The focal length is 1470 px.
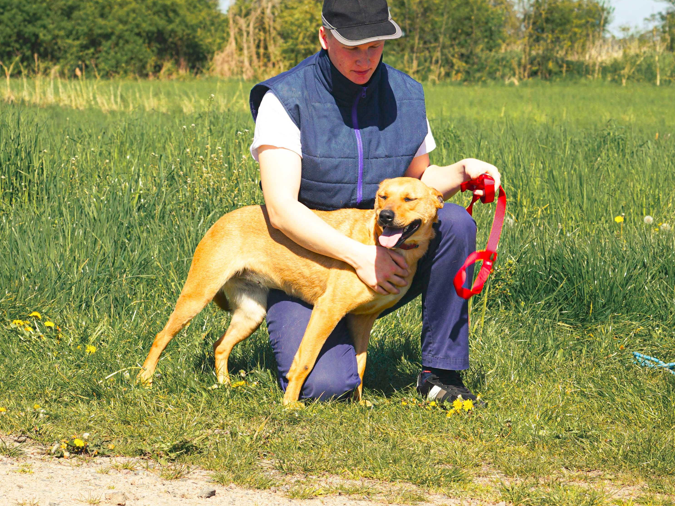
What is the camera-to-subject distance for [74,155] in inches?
538

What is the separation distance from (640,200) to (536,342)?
4.56 m

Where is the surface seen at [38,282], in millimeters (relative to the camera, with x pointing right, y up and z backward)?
(-1848, -184, -9067)

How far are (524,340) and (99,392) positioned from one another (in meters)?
2.67

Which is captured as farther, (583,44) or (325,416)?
(583,44)

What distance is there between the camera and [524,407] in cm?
695

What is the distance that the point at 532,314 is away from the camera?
925 cm

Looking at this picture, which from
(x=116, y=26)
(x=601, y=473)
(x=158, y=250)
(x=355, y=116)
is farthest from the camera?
(x=116, y=26)

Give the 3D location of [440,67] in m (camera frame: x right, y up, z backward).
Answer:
(3.90, 7.05, -55.79)

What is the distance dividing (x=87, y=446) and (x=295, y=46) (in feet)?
161

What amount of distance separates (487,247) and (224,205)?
5.34 meters

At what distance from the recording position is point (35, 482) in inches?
211

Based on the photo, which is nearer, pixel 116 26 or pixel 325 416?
pixel 325 416

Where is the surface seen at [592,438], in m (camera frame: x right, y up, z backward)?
(1.11, -0.80, -6.40)

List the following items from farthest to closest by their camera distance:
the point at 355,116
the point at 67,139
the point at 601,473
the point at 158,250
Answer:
1. the point at 67,139
2. the point at 158,250
3. the point at 355,116
4. the point at 601,473

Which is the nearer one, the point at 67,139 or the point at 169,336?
the point at 169,336

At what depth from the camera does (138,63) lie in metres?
69.1

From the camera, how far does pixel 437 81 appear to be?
5208 cm

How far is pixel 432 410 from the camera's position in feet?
22.7

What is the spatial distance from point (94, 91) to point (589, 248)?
68.3 ft

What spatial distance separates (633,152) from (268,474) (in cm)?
1111

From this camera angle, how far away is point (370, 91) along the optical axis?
273 inches

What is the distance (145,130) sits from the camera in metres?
16.0
